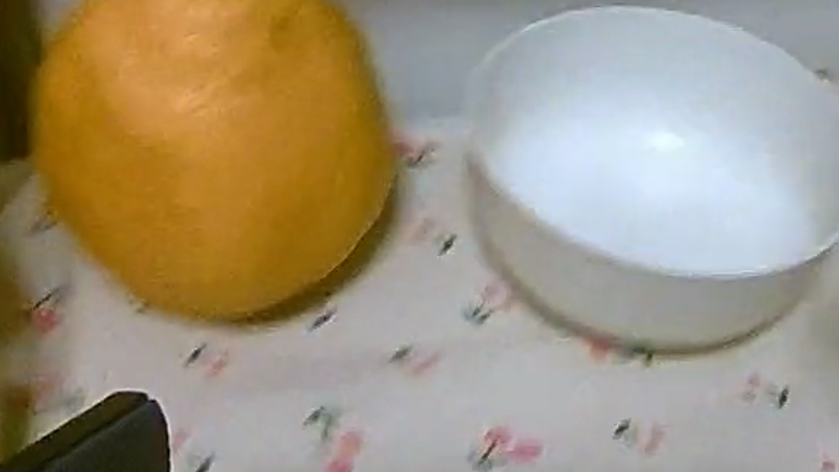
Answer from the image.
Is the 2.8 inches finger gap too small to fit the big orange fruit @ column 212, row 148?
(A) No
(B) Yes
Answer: B
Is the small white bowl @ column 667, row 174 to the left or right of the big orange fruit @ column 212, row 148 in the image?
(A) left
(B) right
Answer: B
